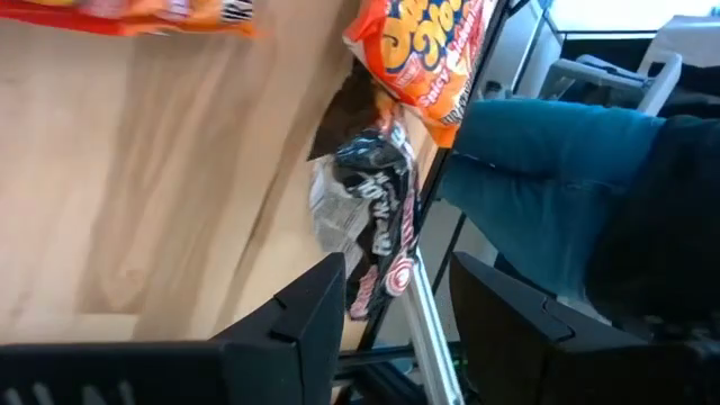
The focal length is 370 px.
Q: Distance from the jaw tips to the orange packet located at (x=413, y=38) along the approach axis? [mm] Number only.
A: 134
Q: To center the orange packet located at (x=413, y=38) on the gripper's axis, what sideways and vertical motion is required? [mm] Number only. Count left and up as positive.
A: (-18, 75)
